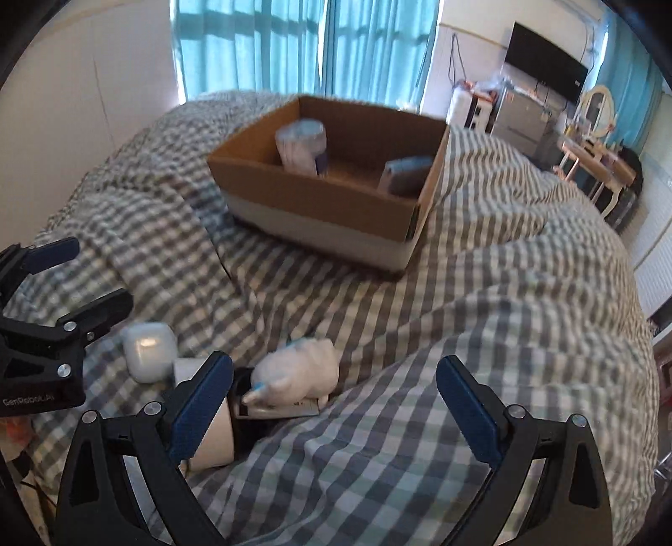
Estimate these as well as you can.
The point at (182, 205) sits 25.9 cm from the camera.
Relative to the point at (222, 353), the point at (320, 116) is further back by 21.9 cm.
Of the point at (482, 357) and the point at (268, 335), the shallower in depth is the point at (482, 357).
The direct distance between the point at (547, 351) and the point at (482, 357) works out to 5.0 cm.
The point at (320, 116) lies at a distance from the point at (311, 431) of about 37.7 cm.
The distance of the point at (268, 335) from the point at (222, 353) is about 12.3 cm.
From where the picture was taken, the point at (547, 351) is about 12.8 cm away.
The estimated depth of the point at (311, 431) from the camera is 13.5 cm.
